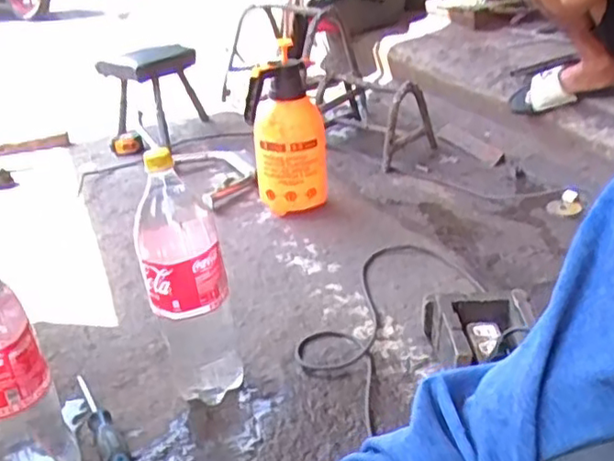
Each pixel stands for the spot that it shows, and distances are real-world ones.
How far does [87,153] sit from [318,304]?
986mm

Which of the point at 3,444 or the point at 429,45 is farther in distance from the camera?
the point at 429,45

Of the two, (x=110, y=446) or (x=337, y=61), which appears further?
(x=337, y=61)

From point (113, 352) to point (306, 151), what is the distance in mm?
523

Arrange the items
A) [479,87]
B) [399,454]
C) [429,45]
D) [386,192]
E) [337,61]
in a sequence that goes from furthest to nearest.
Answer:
[337,61], [429,45], [479,87], [386,192], [399,454]

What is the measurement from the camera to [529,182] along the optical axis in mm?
1462

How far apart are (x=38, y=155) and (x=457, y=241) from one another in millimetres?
1200

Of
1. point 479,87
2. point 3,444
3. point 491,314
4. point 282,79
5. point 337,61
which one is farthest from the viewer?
point 337,61

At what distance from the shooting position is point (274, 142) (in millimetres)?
1247

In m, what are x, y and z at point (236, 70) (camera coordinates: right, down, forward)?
(-0.231, -0.524, 2.147)

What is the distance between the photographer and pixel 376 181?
5.199 ft

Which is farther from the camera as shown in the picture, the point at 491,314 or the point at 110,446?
the point at 491,314

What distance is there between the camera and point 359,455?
323 millimetres

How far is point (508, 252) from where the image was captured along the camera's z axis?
123.2 cm

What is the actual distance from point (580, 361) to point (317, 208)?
106.7 centimetres

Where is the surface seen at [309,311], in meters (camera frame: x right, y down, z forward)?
(0.004, 0.124, 1.013)

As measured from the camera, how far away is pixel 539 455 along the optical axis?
0.27 metres

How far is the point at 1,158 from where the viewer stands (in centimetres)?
176.7

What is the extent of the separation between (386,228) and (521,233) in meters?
0.28

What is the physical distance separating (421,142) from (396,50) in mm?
552

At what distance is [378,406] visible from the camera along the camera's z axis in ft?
2.66

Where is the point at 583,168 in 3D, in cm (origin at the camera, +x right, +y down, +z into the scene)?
(58.2, -13.1, 139.6)

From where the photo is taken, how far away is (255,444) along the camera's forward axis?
0.78 meters
